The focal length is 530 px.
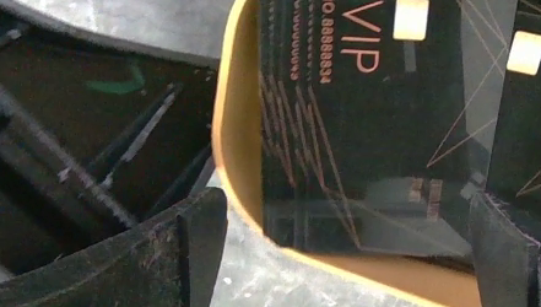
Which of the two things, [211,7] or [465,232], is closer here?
[465,232]

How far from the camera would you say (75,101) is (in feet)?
0.479

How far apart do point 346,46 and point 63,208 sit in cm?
7.8

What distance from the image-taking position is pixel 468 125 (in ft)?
0.473

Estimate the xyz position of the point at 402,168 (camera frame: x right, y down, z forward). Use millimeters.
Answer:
(39, 5, 154)

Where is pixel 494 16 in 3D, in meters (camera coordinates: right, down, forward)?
(0.058, -0.036, 0.130)

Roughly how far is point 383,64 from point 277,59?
0.094 feet

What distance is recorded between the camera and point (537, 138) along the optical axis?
14.1 cm

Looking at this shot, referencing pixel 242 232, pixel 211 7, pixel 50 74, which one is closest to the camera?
pixel 50 74

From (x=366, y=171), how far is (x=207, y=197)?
46 millimetres

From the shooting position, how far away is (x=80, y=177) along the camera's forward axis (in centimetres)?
13.2

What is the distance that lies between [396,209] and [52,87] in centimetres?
9.9

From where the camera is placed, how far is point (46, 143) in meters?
0.127

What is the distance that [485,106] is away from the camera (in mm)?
141

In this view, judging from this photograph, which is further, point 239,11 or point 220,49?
point 220,49

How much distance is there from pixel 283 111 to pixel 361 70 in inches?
0.98

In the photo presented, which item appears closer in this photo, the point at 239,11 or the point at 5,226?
the point at 5,226

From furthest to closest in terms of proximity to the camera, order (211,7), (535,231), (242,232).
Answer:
(242,232), (211,7), (535,231)

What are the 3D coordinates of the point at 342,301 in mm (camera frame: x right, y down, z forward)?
(32, 64, 230)

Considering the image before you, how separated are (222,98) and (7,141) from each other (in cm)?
5.7

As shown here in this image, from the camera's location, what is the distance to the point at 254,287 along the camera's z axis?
24.8 cm

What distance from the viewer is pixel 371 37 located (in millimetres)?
139

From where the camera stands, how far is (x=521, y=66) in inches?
5.28
